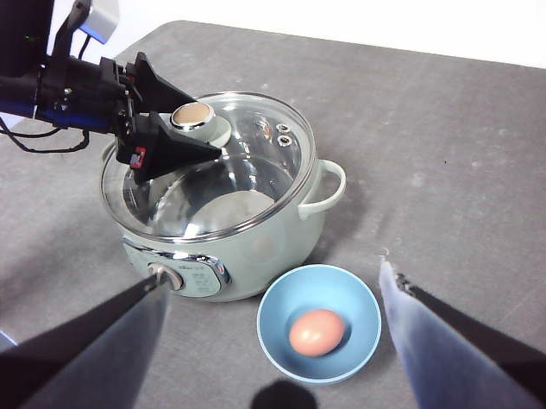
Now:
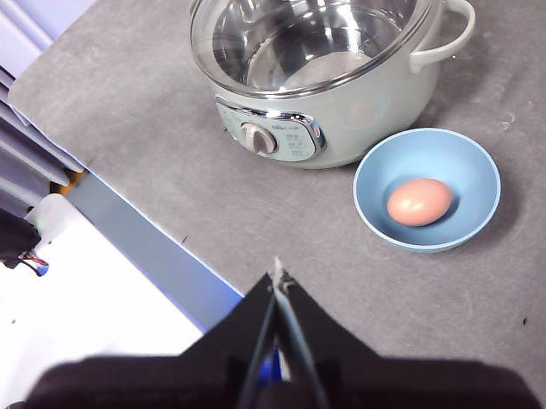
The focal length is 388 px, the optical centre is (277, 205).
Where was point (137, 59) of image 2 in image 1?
[43, 190]
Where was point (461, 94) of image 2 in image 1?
[346, 231]
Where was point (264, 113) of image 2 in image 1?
[171, 255]
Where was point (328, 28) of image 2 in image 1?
[231, 173]
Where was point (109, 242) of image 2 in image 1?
out of view
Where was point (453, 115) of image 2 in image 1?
[340, 249]
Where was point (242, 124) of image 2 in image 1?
[149, 264]
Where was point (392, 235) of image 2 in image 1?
[292, 369]
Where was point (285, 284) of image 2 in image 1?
on the gripper
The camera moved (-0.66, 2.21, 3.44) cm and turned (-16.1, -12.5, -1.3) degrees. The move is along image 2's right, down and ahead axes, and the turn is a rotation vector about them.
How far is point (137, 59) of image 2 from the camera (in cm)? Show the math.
Same point in image 1: (43, 190)
Lens distortion: small
Corrected for the turn = (43, 190) rotated by (16.1, 12.5, 1.3) degrees = (140, 79)
Disparity in y = 79 - 59 = 20 px
Pixels from centre = 79 - 205 = -126 px
Depth = (focal length · move down - pixels from centre · move ahead) / disparity = (388 · 2.21 - (-126) · 3.44) / 20 = (857.48 - (-433.44)) / 20 = 1290.92 / 20 = 64.5 cm
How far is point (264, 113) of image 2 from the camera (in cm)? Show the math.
Same point in image 1: (171, 255)
Lens distortion: small
Corrected for the turn = (171, 255) rotated by (16.1, 12.5, 1.3) degrees = (259, 144)
Disparity in y = 144 - 113 = 31 px
Pixels from centre = 144 - 205 = -61 px
Depth = (focal length · move down - pixels from centre · move ahead) / disparity = (388 · 2.21 - (-61) · 3.44) / 31 = (857.48 - (-209.84)) / 31 = 1067.32 / 31 = 34.4 cm
